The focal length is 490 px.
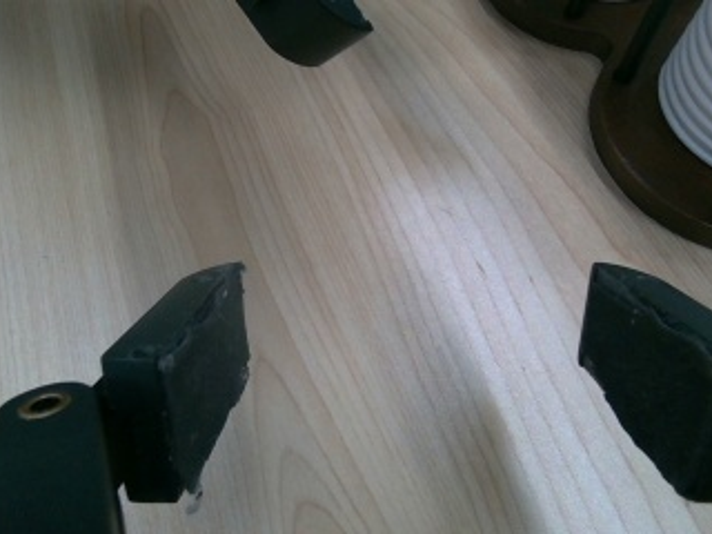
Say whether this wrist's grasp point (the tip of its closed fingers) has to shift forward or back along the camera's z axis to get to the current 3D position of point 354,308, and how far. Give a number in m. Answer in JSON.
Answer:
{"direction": "forward", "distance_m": 0.052}

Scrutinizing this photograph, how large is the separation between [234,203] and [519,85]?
0.410 feet

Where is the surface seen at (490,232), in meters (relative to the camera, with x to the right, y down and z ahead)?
(0.048, -0.012, 0.171)

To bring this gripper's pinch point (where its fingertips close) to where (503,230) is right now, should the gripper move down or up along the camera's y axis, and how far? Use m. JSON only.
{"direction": "up", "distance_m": 0.020}

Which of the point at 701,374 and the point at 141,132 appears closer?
the point at 701,374

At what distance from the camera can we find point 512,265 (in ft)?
0.541

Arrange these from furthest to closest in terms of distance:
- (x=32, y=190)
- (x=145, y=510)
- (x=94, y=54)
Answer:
(x=94, y=54), (x=32, y=190), (x=145, y=510)

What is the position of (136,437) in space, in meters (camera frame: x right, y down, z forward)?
(-0.030, 0.024, 0.068)

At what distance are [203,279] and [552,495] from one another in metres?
0.115

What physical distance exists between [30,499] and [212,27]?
0.736ft

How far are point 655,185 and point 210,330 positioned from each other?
0.154 meters

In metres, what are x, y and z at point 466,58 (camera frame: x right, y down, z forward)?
(0.047, -0.089, 0.205)

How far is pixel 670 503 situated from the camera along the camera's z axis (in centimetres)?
13.2

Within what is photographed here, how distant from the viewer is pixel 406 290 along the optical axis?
165mm

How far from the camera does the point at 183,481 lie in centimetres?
7.1

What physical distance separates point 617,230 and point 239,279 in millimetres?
136

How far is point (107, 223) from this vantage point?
188 millimetres

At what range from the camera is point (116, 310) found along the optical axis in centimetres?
17.3

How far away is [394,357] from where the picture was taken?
156 mm

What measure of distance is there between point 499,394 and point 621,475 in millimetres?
40

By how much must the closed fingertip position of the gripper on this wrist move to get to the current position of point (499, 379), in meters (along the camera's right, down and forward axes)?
(0.032, 0.029, 0.038)

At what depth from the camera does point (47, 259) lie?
18.4 cm

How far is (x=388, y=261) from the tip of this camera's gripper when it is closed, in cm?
5.9

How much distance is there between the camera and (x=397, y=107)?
0.648 ft

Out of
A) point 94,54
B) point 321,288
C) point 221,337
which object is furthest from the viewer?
point 94,54

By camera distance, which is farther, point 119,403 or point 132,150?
point 132,150

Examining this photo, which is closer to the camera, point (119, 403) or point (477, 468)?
point (119, 403)
